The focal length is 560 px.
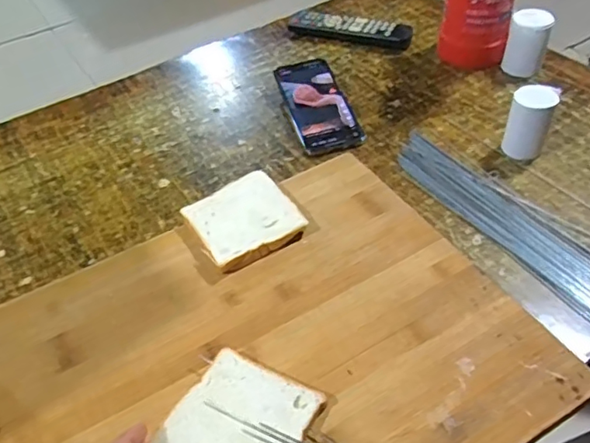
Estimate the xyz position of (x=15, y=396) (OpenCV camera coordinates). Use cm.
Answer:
(-22.4, 14.0, 45.0)

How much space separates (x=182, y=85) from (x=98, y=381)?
0.452 m

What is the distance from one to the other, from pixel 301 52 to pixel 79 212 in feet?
1.302

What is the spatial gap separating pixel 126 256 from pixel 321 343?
0.721 ft

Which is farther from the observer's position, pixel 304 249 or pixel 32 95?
pixel 32 95

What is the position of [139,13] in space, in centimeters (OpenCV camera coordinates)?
(-62.0, -82.7, 223.3)

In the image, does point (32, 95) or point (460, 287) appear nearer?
point (460, 287)

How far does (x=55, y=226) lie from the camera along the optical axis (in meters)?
0.604

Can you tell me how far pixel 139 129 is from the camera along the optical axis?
715mm

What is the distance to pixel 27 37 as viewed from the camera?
7.122 feet

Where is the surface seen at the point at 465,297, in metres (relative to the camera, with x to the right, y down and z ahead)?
(0.150, 0.067, 0.493)

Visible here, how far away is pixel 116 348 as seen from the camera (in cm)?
47.6

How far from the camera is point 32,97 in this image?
205.6cm

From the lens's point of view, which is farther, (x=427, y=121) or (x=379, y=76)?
(x=379, y=76)

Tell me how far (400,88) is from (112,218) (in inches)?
15.77

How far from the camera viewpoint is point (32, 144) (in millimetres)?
704

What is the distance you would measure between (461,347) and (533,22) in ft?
1.440

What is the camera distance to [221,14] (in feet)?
7.287

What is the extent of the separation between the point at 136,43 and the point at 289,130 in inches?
66.26

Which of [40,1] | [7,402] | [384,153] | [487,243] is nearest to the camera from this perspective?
[7,402]

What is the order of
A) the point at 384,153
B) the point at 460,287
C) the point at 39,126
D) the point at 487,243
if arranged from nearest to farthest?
the point at 460,287
the point at 487,243
the point at 384,153
the point at 39,126

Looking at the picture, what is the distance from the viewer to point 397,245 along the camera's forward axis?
1.768 ft

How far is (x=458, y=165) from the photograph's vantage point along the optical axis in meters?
0.632
